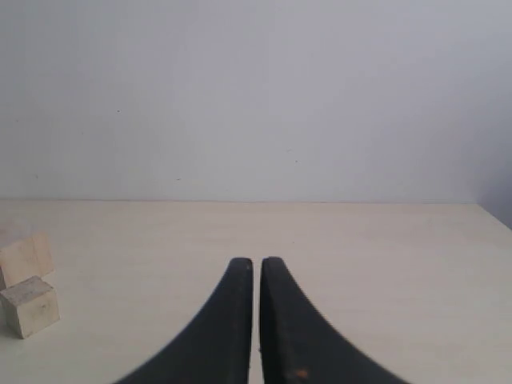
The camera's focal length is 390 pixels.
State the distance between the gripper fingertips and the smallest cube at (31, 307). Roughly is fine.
That's about 0.37 m.
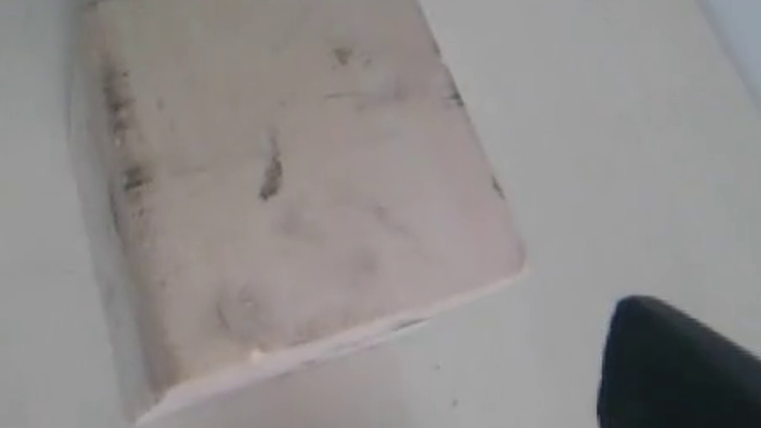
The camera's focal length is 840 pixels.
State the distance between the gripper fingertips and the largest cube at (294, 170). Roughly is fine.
That's about 0.05 m.
